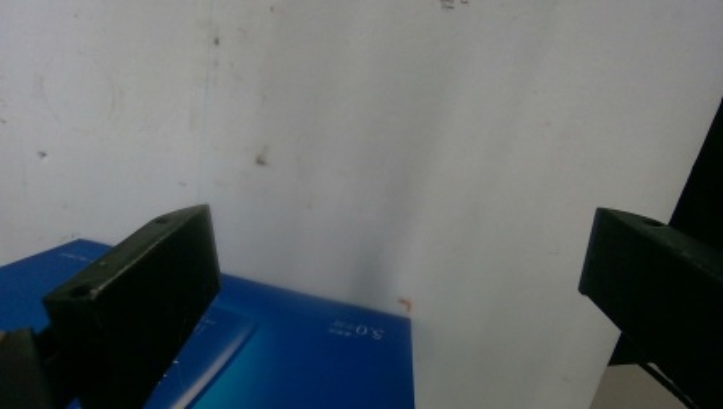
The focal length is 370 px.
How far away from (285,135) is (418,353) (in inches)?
6.96

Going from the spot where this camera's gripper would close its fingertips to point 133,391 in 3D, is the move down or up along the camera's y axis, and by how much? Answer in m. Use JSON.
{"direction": "down", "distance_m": 0.025}

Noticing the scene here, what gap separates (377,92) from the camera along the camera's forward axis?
0.223 meters

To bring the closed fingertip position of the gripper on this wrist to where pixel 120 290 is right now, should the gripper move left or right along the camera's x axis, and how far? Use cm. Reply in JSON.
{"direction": "left", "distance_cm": 5.0}

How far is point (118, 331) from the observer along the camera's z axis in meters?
0.061

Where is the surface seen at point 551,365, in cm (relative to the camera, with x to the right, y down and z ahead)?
(13.3, 11.3, 25.7)

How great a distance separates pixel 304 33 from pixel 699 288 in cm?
21.5

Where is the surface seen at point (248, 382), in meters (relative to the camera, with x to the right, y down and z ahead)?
(-0.054, 0.084, 0.174)

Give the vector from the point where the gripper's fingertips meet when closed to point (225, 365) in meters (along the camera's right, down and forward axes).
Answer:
(-0.076, 0.071, 0.067)

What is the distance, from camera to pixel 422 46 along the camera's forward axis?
214 millimetres

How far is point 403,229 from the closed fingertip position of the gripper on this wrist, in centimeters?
13.0

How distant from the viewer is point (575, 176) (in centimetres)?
22.5

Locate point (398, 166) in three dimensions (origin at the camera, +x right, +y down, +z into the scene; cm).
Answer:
(2.3, -2.4, 23.3)

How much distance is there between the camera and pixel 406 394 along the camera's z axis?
0.187 m

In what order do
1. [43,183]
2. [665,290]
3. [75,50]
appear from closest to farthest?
[665,290], [75,50], [43,183]

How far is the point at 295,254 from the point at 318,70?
0.395ft

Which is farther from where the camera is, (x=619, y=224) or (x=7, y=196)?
(x=7, y=196)

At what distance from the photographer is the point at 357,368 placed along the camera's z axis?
0.645ft

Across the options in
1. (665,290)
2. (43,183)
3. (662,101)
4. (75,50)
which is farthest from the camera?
(43,183)

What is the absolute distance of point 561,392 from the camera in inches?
10.32

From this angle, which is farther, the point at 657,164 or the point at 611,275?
the point at 657,164

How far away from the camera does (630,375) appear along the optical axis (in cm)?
27.5

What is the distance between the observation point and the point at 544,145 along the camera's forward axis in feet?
0.729

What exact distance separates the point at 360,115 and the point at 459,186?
0.076 metres

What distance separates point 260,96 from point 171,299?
0.179 meters

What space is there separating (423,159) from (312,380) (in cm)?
14.0
